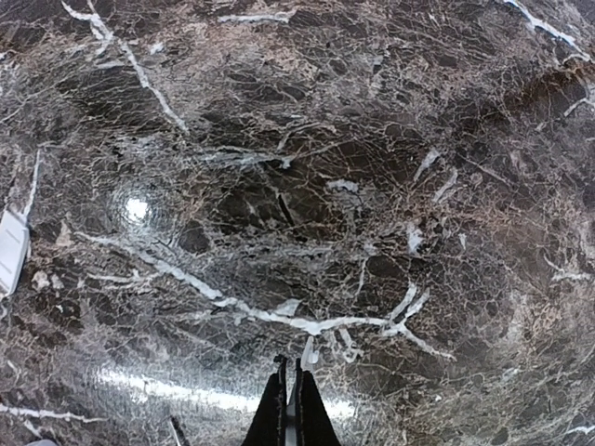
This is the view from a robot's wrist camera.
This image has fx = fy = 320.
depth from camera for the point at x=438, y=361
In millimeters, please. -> 158
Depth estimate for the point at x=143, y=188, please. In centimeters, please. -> 15.8
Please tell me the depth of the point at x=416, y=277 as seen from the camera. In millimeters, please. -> 158
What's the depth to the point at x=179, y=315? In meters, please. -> 0.157
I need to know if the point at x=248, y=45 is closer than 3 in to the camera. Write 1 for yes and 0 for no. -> 0
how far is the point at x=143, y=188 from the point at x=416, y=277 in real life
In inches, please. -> 6.0
